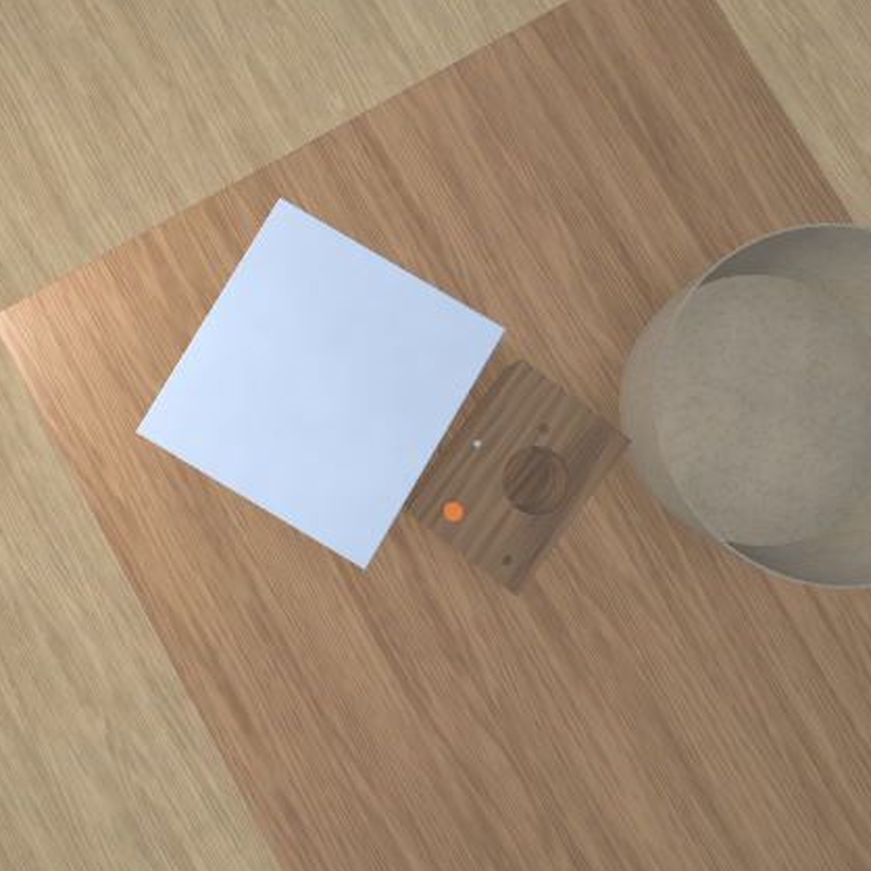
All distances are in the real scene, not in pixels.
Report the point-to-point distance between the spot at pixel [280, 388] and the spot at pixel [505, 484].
~0.204 m.
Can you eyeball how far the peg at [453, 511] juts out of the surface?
~0.007 m.
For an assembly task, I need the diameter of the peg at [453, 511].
~0.013 m.
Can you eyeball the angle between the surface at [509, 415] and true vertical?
~90°.
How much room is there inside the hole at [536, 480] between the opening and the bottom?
~0.074 m.
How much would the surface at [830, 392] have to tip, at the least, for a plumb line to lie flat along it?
~90°.
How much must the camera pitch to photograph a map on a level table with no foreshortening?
~4°.
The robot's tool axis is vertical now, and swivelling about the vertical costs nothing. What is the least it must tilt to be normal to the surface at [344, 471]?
~0°.
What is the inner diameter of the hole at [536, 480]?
~0.048 m.
